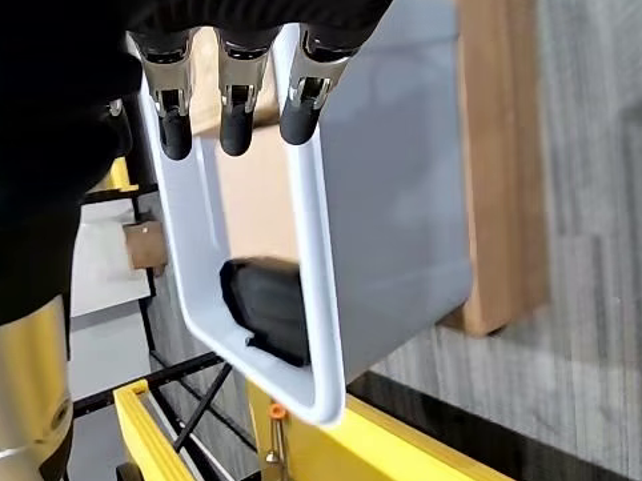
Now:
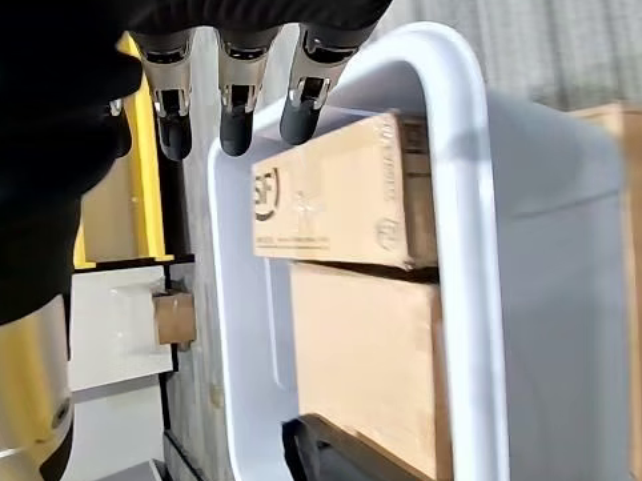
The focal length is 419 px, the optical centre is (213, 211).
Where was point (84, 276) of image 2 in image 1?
hidden
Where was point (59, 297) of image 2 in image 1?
on the gripper
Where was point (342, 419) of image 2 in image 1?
[259, 253]
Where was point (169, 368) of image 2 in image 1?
[147, 293]
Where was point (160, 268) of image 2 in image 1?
[128, 201]
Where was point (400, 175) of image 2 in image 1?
hidden
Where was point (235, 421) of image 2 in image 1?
[183, 282]
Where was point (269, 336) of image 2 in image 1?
[206, 210]
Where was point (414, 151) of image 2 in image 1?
hidden
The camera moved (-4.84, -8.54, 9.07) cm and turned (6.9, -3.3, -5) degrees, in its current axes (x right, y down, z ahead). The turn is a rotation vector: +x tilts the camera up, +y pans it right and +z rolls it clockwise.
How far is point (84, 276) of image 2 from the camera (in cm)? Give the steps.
Same point in image 1: hidden, so can't triangulate
Depth ≈ 163.4 cm
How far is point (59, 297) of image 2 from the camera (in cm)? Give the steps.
Same point in image 1: it moves with the camera, so can't triangulate
Depth ≈ 6.2 cm
